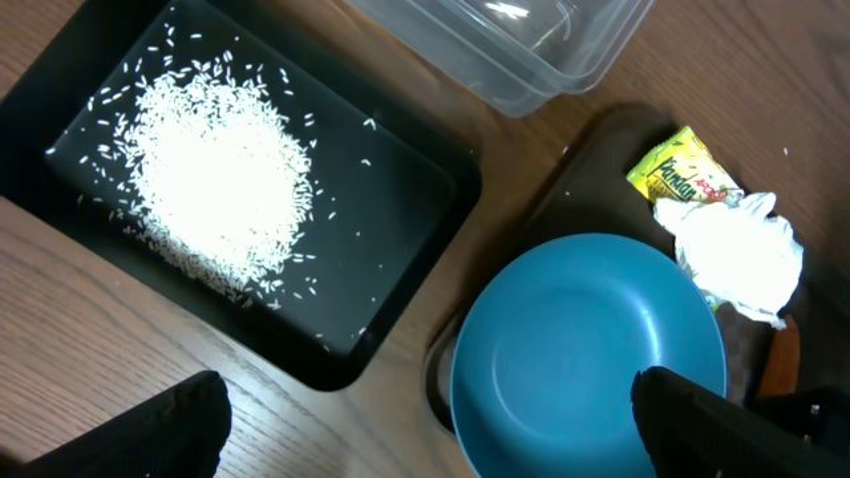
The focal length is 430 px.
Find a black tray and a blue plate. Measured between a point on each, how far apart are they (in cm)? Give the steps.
Black tray: at (400, 201), depth ≈ 32.5 cm
Blue plate: at (591, 312), depth ≈ 34.0 cm
Offset in the image plane ≈ 17.3 cm
Depth offset = 34.0 − 32.5 = 1.5 cm
Total distance = √(offset in the image plane² + depth offset²) = √(17.3² + 1.5²) = 17.4 cm
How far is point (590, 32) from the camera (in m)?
0.333
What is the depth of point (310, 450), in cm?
31.4
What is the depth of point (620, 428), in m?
0.336
